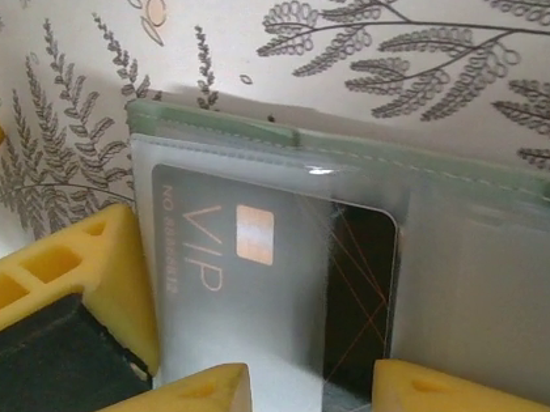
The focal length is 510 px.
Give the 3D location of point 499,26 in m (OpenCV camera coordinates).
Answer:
(0.032, -0.026, 0.070)

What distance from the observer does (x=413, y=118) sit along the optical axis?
3.26 inches

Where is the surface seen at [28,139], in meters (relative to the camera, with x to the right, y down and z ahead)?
(-0.087, -0.024, 0.185)

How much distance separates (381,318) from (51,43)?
13.1 cm

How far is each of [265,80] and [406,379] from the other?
6.2 cm

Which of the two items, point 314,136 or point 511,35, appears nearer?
point 511,35

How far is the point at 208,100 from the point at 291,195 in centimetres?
3.2

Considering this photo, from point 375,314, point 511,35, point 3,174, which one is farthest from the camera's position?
point 3,174

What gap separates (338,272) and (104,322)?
50mm

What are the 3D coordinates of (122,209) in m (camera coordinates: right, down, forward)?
(-0.038, 0.001, 0.131)

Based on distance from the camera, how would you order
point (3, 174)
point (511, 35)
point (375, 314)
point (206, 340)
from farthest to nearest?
point (3, 174) > point (206, 340) > point (375, 314) > point (511, 35)

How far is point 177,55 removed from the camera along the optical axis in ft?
0.393

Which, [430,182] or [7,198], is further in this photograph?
[7,198]

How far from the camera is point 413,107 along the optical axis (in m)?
0.082

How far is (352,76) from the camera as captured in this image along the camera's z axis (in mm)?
89

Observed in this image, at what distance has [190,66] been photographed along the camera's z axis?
4.62 inches

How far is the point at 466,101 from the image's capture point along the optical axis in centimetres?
7.6

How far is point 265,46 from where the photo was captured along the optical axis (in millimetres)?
101

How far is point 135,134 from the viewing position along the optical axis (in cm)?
13.6

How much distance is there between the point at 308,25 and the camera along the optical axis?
9.3 centimetres

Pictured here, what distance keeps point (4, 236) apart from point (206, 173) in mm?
147

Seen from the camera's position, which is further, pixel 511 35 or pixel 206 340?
pixel 206 340

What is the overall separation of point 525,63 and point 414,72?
0.057 ft
